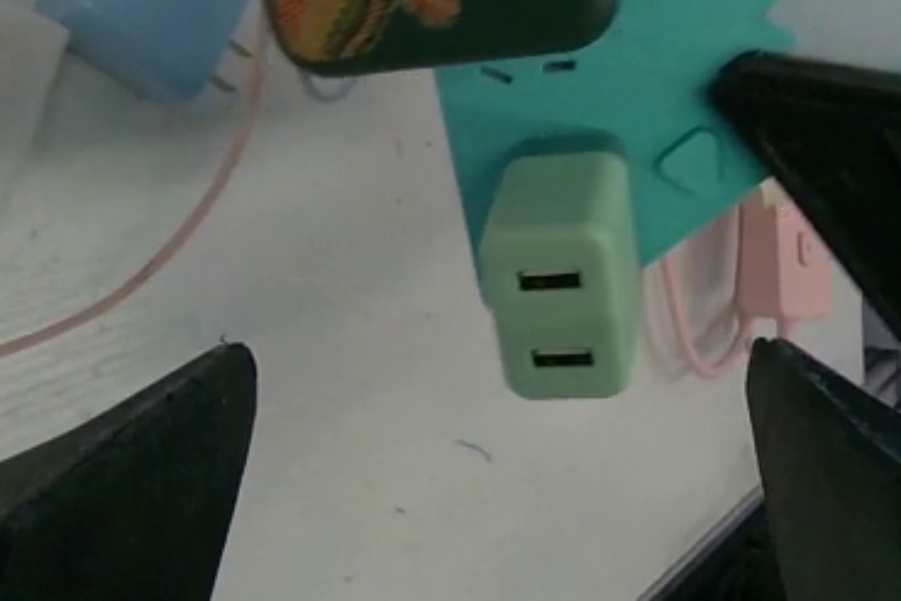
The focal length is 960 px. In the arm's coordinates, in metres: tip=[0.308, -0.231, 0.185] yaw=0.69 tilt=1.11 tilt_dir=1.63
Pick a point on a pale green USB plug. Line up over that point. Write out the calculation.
Pale green USB plug: pixel (557, 245)
Spot straight below the gripper: (27, 264)
Gap right in the image ≈ 0.026 m
Gap up in the image ≈ 0.014 m
Image right, in the arm's axes = (cos(yaw), sin(yaw)) = (cos(0.69), sin(0.69)) = (0.771, 0.637)
Image up, in the arm's axes = (-sin(yaw), cos(yaw)) = (-0.637, 0.771)
Move = gap right * image right + gap up * image up = 0.026 * (0.771, 0.637) + 0.014 * (-0.637, 0.771) = (0.011, 0.027) m
New position = tip + move = (0.308, -0.231) + (0.011, 0.027) = (0.319, -0.204) m
Length of the move = sqrt(0.011^2 + 0.027^2) = 0.029 m
Lined up already (within 0.02 m)? 0.029 >= 0.02, so no
